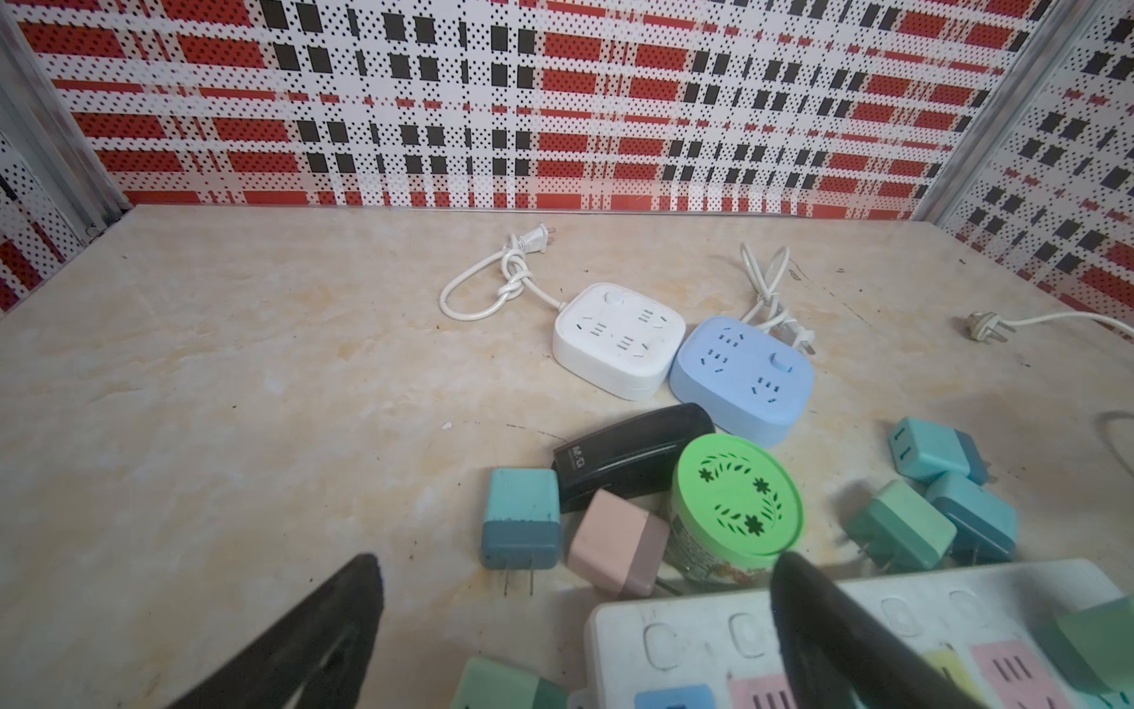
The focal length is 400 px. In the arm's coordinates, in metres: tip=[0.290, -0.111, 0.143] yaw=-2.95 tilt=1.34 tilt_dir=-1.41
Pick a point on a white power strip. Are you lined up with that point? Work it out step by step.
White power strip: at (671, 651)
Where the gripper would land if lowered straight down: (543, 698)
Offset right in the image ≈ 0.055 m
Offset up in the image ≈ 0.015 m
Image right, in the arm's axes = (cos(yaw), sin(yaw)) = (cos(-2.95), sin(-2.95)) = (-0.982, -0.190)
Image up, in the arm's axes = (-sin(yaw), cos(yaw)) = (0.190, -0.982)
Move = offset right × image right + offset up × image up = 0.055 × (-0.982, -0.190) + 0.015 × (0.190, -0.982) = (-0.051, -0.025) m
New position = tip + move = (0.290, -0.111) + (-0.051, -0.025) = (0.239, -0.136) m
Length of the move = √((-0.051)² + (-0.025)²) = 0.057 m
Lined up (within 0.02 m)? 0.057 ≥ 0.02, so no
